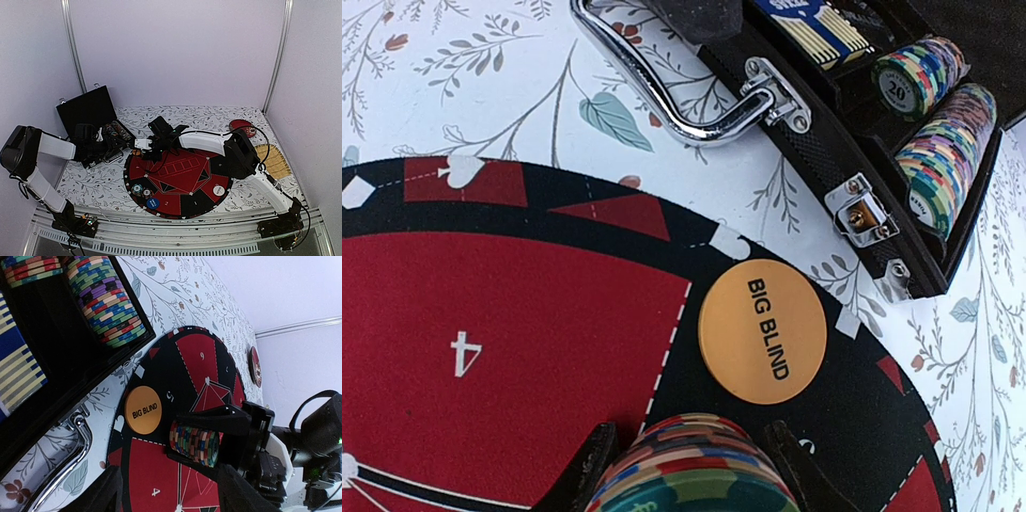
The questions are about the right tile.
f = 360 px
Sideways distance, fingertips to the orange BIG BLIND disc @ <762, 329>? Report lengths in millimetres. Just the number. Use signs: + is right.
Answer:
24
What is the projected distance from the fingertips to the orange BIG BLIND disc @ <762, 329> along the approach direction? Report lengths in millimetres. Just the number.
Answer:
31
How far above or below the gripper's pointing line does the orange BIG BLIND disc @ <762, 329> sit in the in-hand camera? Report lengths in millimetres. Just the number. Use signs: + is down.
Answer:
-15
